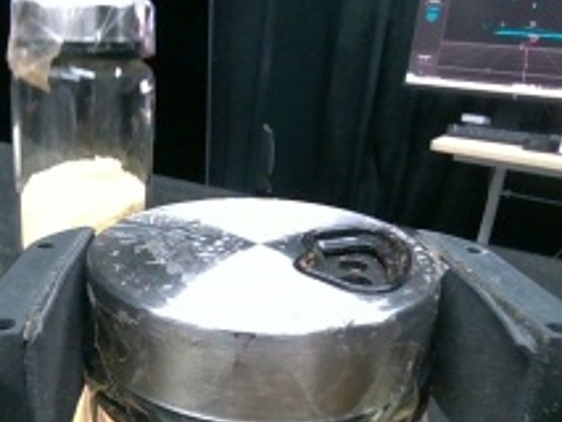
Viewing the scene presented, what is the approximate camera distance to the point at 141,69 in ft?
0.729

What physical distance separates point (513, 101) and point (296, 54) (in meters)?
0.654

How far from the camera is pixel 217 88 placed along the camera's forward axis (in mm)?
1608

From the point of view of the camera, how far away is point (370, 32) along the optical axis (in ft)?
6.815

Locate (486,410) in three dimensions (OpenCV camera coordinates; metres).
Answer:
(0.026, 0.026, 0.078)

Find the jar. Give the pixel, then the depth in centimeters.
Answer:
(257, 296), 6.8 centimeters

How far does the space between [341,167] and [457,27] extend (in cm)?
65.6

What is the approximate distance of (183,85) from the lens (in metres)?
1.444

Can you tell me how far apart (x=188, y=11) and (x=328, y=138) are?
0.918m

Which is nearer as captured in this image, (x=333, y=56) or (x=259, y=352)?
(x=259, y=352)

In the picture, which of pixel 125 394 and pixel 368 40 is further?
pixel 368 40

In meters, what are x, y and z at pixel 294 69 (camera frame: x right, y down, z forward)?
(0.034, -0.426, 1.768)

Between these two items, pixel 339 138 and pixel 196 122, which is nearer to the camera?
pixel 196 122

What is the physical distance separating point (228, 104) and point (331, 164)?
693mm

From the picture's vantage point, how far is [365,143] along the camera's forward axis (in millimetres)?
2141

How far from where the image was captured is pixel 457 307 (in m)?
0.085

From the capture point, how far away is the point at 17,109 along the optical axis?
0.701ft

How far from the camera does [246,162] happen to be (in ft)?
5.340
